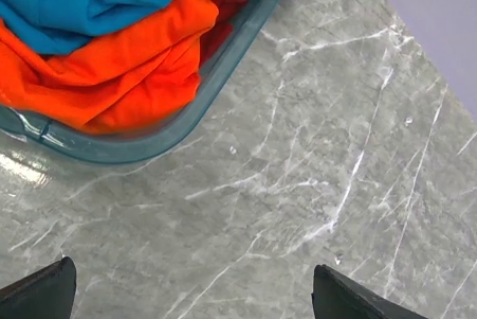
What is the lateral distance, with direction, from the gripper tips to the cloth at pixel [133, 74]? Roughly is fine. 44 mm left
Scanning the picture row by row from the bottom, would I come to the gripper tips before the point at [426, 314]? no
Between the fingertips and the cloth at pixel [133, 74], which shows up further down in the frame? the fingertips
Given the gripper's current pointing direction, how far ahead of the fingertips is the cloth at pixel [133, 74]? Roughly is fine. 156 mm
